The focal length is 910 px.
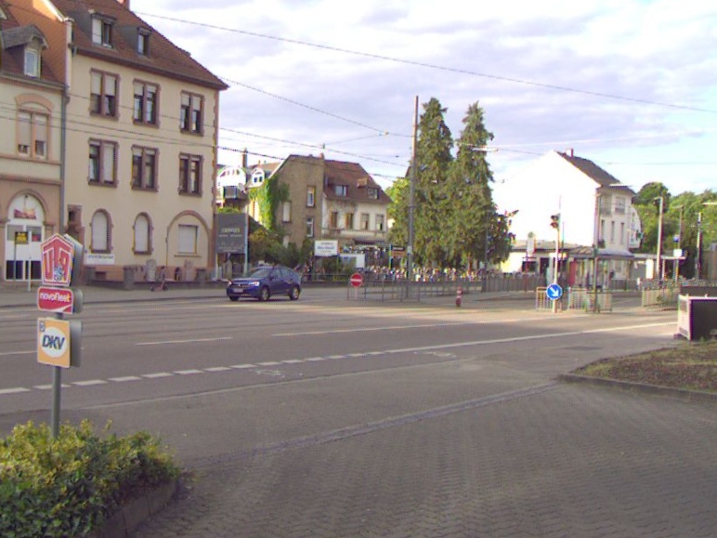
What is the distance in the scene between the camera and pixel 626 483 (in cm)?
737

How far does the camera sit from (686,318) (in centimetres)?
2550

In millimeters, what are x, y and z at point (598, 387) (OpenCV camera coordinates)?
(3162, 1562, 13250)

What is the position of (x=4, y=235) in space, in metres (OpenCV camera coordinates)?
(-16.28, -1.53, 40.13)

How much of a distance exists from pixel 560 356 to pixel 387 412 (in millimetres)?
8046

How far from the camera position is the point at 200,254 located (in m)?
52.8

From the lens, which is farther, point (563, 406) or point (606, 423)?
point (563, 406)

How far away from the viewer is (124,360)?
14.5 meters

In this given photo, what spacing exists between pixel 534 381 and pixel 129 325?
10345mm

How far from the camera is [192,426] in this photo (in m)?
9.34

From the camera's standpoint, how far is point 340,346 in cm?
1872

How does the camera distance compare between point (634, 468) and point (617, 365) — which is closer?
point (634, 468)

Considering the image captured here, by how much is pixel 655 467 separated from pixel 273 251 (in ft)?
189

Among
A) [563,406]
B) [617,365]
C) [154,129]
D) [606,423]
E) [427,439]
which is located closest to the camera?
[427,439]

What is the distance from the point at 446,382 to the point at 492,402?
1960 millimetres

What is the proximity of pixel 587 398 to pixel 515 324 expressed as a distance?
47.9 feet

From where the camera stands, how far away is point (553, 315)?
1240 inches

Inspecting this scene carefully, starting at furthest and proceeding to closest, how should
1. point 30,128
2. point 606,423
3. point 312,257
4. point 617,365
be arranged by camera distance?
point 312,257 → point 30,128 → point 617,365 → point 606,423

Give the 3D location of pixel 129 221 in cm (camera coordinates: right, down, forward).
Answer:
(-1212, -246, 4737)

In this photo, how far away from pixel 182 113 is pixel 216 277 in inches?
370

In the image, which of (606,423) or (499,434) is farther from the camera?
(606,423)

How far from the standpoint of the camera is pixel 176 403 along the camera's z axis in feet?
35.7

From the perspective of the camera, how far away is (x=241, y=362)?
15.2 m
